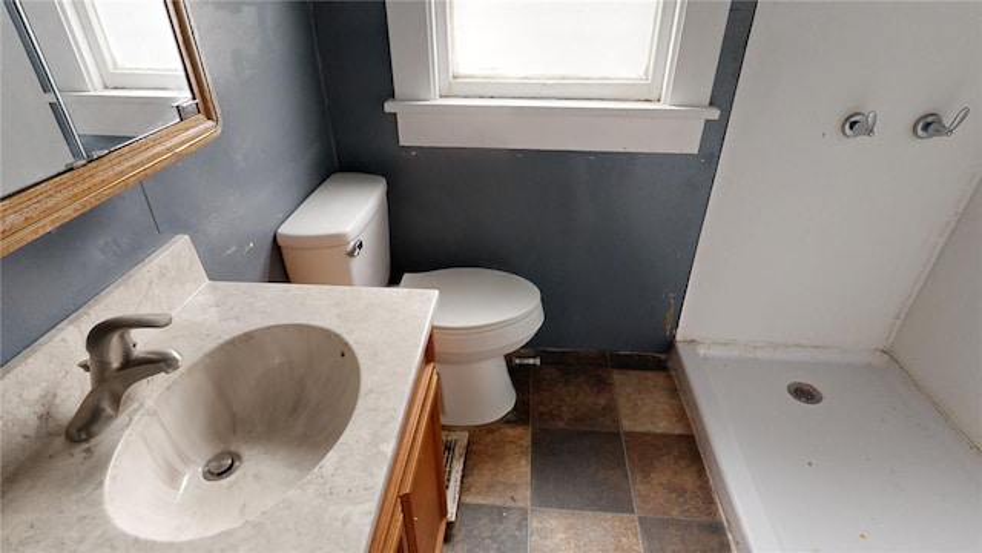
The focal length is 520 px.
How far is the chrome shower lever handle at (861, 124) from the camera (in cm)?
150.4
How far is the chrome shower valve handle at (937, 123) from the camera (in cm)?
148.9
